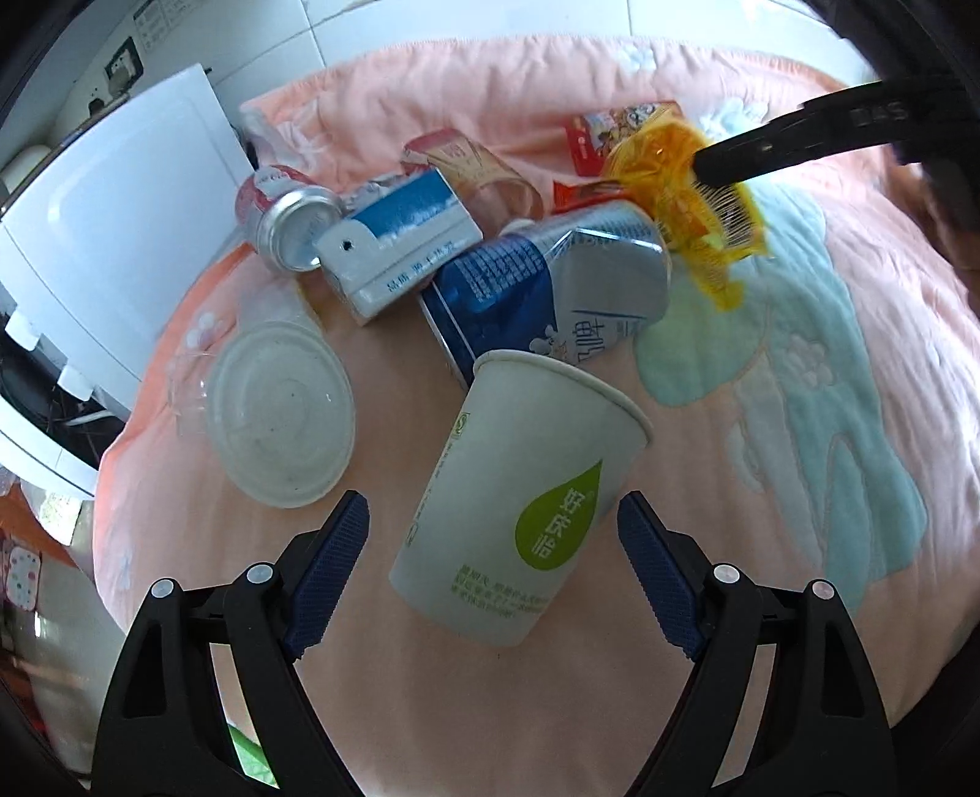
(1) I need the width of the white paper cup at (x=542, y=446).
Solution: Approx. 52 mm.
(2) closest to cam between the yellow wrapper at (x=661, y=144) and the white paper cup at (x=542, y=446)?
Solution: The white paper cup.
